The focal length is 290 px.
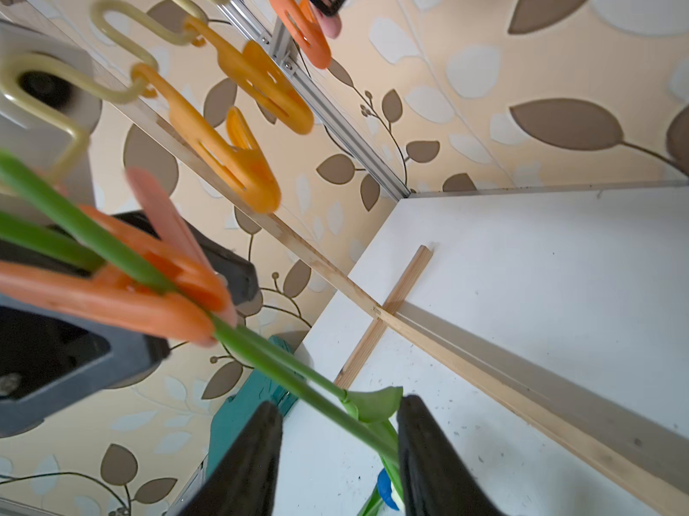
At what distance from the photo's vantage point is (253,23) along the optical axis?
1.835 ft

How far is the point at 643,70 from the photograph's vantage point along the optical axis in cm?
23.8

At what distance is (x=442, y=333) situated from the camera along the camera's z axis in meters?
0.398

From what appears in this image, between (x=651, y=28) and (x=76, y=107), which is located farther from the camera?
(x=651, y=28)

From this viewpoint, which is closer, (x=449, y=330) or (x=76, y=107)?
(x=76, y=107)

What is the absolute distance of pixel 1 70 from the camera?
0.094 meters

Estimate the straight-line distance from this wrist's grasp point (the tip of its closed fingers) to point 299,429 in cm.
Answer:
48.2

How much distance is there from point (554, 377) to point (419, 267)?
0.832ft

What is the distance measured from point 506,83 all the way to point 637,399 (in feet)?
0.977

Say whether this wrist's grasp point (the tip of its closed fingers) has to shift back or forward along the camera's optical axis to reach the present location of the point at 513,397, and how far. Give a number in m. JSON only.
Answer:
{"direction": "forward", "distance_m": 0.168}

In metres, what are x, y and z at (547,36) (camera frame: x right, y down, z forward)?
(0.180, -0.184, 0.260)

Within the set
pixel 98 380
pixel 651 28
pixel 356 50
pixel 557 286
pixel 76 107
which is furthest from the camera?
pixel 356 50

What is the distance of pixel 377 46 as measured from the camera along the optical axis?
16.01 inches

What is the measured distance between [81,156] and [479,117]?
1.361 feet

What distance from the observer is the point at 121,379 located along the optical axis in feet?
0.302

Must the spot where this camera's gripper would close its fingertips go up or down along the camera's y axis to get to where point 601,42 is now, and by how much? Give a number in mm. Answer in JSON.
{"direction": "up", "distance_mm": 213}

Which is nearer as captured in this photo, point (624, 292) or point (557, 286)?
point (624, 292)

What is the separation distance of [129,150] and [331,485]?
2.136ft

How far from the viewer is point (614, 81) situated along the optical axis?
0.841 ft

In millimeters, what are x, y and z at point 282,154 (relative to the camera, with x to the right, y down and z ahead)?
(-143, -223, 656)

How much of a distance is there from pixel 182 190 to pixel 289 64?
33.5 cm

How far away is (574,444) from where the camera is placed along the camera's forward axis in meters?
0.228

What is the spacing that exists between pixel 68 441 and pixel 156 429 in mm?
163

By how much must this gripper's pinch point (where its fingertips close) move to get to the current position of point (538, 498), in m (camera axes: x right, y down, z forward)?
(0.155, 0.128, 0.141)

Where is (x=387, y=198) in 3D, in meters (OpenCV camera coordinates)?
(0.114, -0.148, 0.772)

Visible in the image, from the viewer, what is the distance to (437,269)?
0.484 meters

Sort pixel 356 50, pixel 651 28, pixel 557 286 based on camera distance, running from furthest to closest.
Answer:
pixel 356 50, pixel 557 286, pixel 651 28
